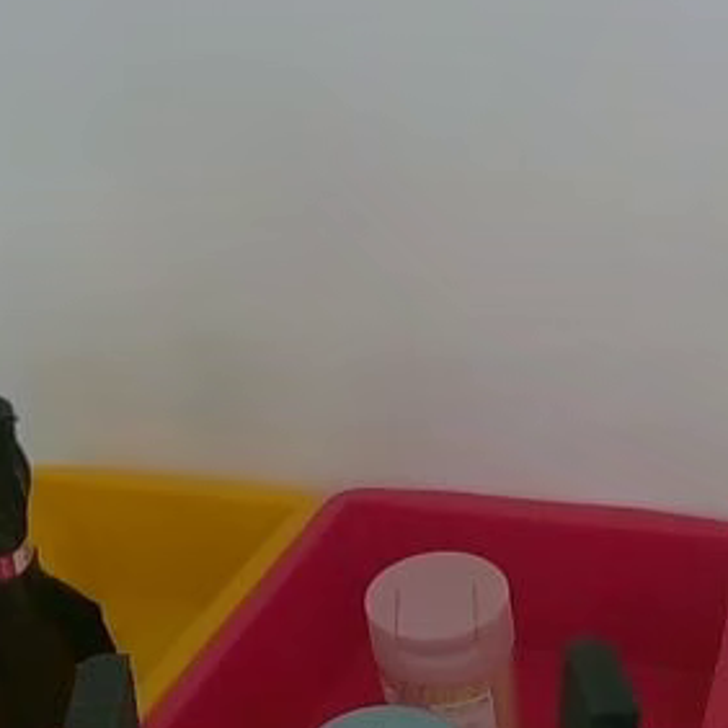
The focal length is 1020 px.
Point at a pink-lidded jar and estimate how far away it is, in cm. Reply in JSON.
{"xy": [437, 610], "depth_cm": 33.7}
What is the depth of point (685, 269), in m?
0.34
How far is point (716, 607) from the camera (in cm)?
37.4
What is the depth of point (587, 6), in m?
0.32
